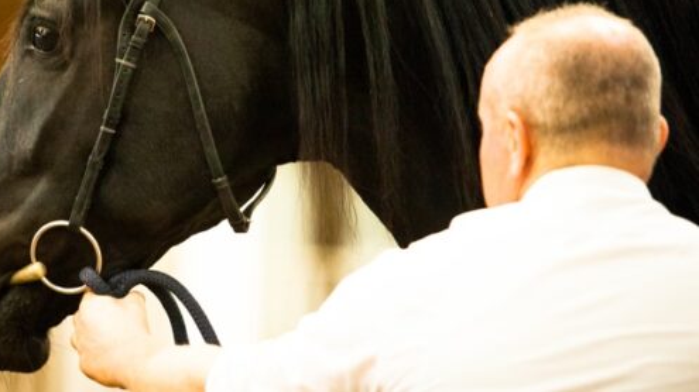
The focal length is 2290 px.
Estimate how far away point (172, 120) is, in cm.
249.4
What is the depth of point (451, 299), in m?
2.00
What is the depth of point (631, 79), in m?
2.02
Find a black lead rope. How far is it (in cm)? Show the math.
Location: (161, 292)
Opposite edges: (84, 268), (220, 344)
Size in the image = sqrt((220 - 84)^2 + (344 - 268)^2) = 156 px
Real size ≈ 17.0 cm
Distance = focal length * real size / size in the image = 2290 * 17.0 / 156 = 249.6 cm
